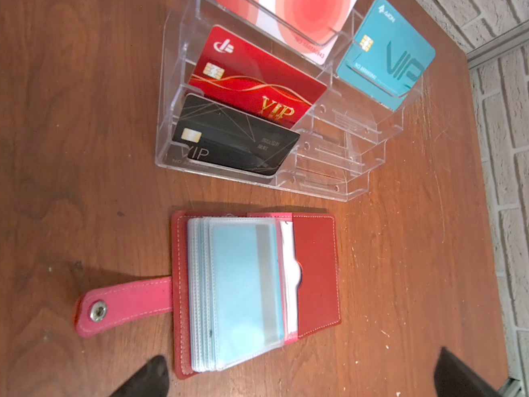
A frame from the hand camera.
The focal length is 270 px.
1. Sideways adjustment for the pale-blue card at (245,290) in millimetres? No need to be exact. Format: JSON Count right as positive.
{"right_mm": -40}
2. Work out how far left or right the card holder at (316,273) is from the claw. Give it in millimetres. No need to be exact. Format: JSON Positive means right.
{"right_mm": 16}
3. 64 millimeters forward along the gripper axis — would that still leave it short of the card holder at (316,273)? Format: JSON
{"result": true}
4. Along the approach vector, what's the offset from the TCP to the pale-blue card at (245,290) in millimetres? No need to be exact. Format: JSON
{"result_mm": 92}
